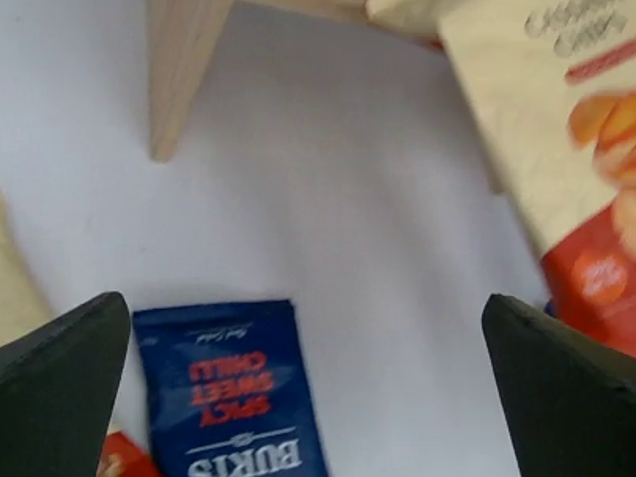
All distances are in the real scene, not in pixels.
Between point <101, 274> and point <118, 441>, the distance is 0.132 m.
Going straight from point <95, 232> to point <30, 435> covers 0.416 m.
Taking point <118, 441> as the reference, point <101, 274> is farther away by 0.069 m.
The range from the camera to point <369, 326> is 0.557 m.
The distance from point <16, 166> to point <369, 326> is 0.326 m.
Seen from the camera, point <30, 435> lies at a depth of 0.098 m.
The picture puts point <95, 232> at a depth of 0.490 m.
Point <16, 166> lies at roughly 0.486 m from the camera.
